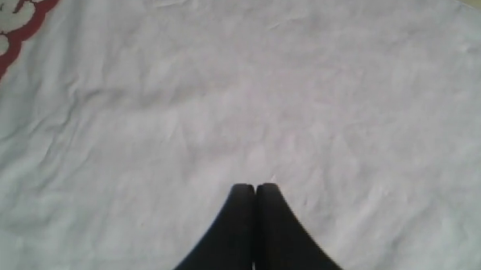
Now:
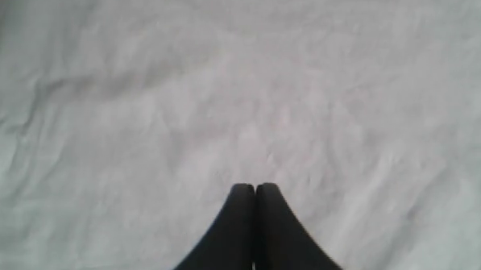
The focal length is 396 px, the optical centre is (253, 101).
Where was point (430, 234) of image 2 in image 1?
[410, 263]
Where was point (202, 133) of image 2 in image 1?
[215, 149]
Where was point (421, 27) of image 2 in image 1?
[417, 78]
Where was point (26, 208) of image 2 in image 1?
[52, 199]
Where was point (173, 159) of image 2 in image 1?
[187, 169]
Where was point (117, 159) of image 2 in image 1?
[137, 165]
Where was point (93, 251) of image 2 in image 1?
[105, 244]
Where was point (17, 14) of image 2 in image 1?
[68, 29]
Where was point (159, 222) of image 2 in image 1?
[168, 225]
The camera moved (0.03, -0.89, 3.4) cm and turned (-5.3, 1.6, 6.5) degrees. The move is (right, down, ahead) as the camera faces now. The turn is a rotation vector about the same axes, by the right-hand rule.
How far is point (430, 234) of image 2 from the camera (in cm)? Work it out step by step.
Match in image 1: (410, 263)
Lens distortion: small
With the camera's turn undone = (410, 263) rotated by (5.3, -1.6, -6.5) degrees = (407, 203)
Shift in y = 203 − 234 = -31 px
Pixels from centre = 203 − 101 = 102 px
Depth = (focal length × move down − pixels from centre × move ahead) / shift = (396 × (-0.89) − 102 × 3.4) / (-31) = (-352.44 − 346.8) / (-31) = -699.24 / (-31) = 22.6 cm
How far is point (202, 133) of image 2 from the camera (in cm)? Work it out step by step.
Match in image 1: (215, 149)
Lens distortion: small
With the camera's turn undone = (215, 149) rotated by (5.3, -1.6, -6.5) degrees = (208, 117)
Shift in y = 117 − 133 = -16 px
Pixels from centre = 117 − 101 = 16 px
Depth = (focal length × move down − pixels from centre × move ahead) / shift = (396 × (-0.89) − 16 × 3.4) / (-16) = (-352.44 − 54.4) / (-16) = -406.84 / (-16) = 25.4 cm
